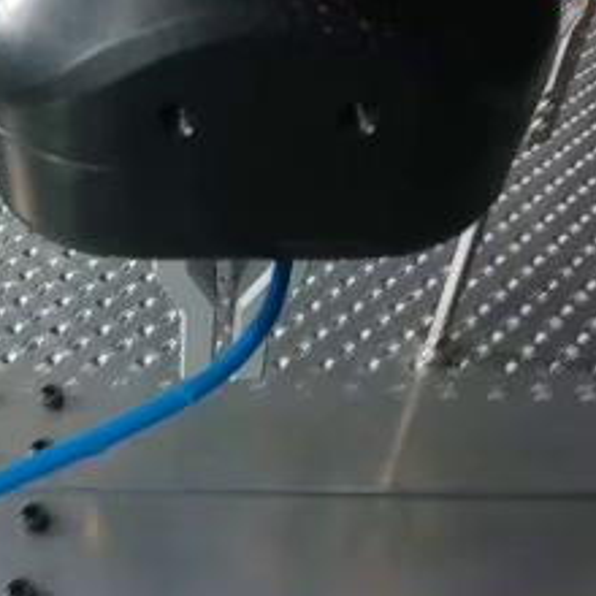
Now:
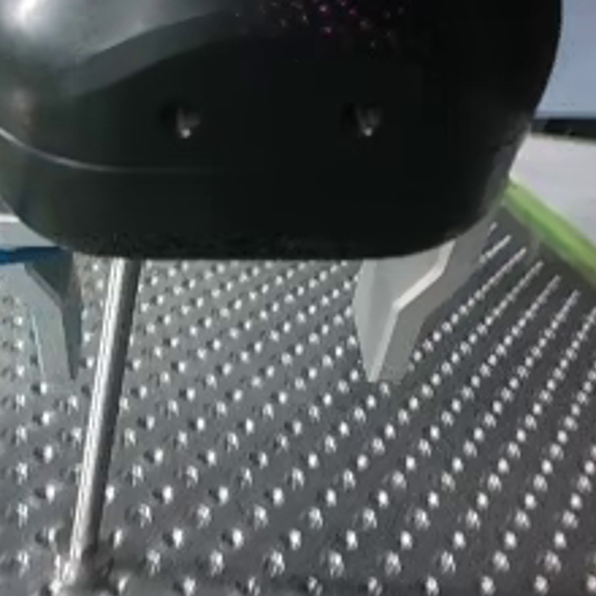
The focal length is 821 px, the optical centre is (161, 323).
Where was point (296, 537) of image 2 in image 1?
[584, 337]
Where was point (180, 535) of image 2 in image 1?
[498, 335]
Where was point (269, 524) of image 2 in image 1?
[562, 328]
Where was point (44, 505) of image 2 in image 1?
[398, 314]
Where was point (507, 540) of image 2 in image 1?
out of view
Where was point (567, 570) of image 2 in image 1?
out of view
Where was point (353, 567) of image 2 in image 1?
out of view
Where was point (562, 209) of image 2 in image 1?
out of view
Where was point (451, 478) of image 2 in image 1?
out of view
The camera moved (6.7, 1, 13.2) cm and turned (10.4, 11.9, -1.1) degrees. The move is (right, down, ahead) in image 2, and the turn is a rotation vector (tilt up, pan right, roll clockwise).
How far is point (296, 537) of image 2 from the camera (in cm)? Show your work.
Same point in image 1: (584, 337)
Lens distortion: small
Corrected for the turn = (584, 337) rotated by (-10.4, -11.9, 1.1) degrees = (390, 488)
Disparity in x = 390 - 296 = 94 px
Pixels from centre = 390 - 161 = 229 px
Depth = (focal length * move right - pixels from centre * move ahead) / disparity = (821 * 6.7 - 229 * 13.2) / 94 = (5500.7 - 3022.8) / 94 = 2477.9 / 94 = 26.4 cm
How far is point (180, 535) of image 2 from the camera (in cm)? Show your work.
Same point in image 1: (498, 335)
Lens distortion: small
Corrected for the turn = (498, 335) rotated by (-10.4, -11.9, 1.1) degrees = (314, 486)
Disparity in x = 314 - 180 = 134 px
Pixels from centre = 314 - 161 = 153 px
Depth = (focal length * move right - pixels from centre * move ahead) / disparity = (821 * 6.7 - 153 * 13.2) / 134 = (5500.7 - 2019.6) / 134 = 3481.1 / 134 = 26.0 cm
